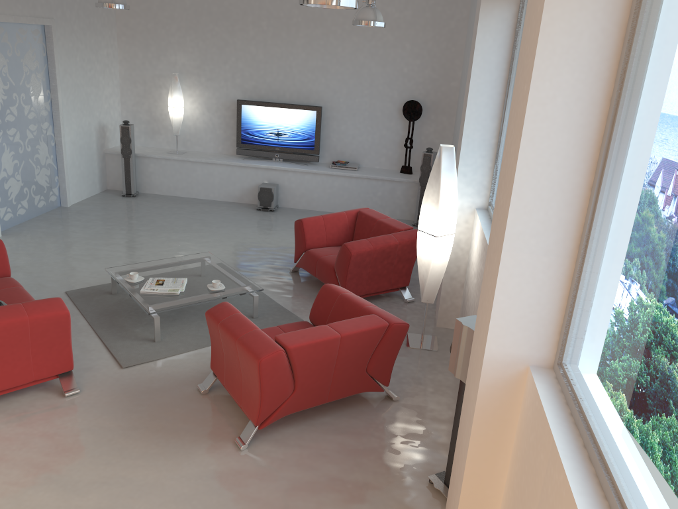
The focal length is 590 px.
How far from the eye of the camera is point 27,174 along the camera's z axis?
774 centimetres

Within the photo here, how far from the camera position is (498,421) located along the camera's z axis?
272 centimetres

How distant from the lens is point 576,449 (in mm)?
2063

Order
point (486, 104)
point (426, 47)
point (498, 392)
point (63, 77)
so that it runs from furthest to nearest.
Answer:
point (426, 47), point (63, 77), point (486, 104), point (498, 392)

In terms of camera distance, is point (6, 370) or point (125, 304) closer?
point (6, 370)

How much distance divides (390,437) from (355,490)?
1.92ft

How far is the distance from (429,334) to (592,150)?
3413mm

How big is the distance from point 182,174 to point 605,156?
8.04 metres

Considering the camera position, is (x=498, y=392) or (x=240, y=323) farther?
(x=240, y=323)

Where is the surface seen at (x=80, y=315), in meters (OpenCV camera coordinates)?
(-2.37, 0.55, 5.37)

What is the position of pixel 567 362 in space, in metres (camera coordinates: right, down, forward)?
(0.97, 0.46, 2.49)

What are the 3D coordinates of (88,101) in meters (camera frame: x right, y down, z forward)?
(-3.76, -2.30, 8.82)

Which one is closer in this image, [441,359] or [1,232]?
[441,359]

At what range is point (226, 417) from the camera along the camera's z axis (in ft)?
13.4

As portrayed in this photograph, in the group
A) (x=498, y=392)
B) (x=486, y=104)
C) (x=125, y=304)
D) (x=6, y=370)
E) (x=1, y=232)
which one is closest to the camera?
(x=498, y=392)

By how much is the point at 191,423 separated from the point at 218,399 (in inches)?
13.0

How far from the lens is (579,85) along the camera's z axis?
7.25 feet

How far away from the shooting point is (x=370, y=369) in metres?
4.11

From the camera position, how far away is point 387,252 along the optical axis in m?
5.85

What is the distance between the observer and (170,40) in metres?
9.34

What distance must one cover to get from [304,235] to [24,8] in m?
4.55

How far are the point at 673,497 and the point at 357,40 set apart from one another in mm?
8450

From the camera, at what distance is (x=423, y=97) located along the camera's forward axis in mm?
9105
